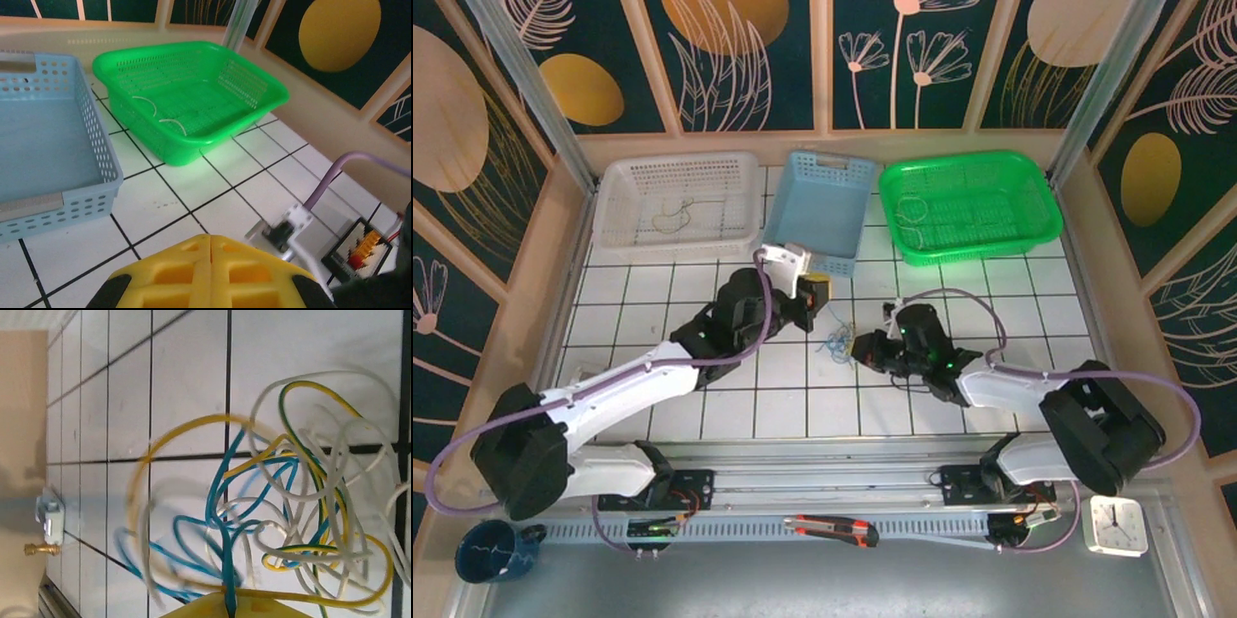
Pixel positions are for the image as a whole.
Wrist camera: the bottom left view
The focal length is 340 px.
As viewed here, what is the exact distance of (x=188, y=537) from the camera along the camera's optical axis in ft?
0.749

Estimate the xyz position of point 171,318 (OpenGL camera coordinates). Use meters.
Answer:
(-0.025, 0.106, -0.255)

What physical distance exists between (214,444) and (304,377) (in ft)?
0.239

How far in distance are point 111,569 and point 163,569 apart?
0.370ft

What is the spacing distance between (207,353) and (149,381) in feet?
0.266

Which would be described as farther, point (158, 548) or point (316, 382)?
point (158, 548)

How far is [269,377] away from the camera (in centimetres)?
17.0

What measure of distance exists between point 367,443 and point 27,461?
2.194 ft

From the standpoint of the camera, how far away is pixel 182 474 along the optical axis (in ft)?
0.773

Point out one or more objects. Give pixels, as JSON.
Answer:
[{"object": "cables", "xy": [309, 509]}, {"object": "blue cable", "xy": [226, 534]}]

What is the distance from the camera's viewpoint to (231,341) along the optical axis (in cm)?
19.8

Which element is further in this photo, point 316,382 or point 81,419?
point 81,419

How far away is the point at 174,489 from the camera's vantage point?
244 mm

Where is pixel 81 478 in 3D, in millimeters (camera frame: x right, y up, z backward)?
(-158, -18, -436)

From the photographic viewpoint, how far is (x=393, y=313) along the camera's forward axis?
121 millimetres

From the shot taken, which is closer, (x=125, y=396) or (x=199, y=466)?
(x=199, y=466)

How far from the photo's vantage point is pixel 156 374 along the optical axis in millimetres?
272

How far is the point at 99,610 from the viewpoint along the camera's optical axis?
37.2 centimetres
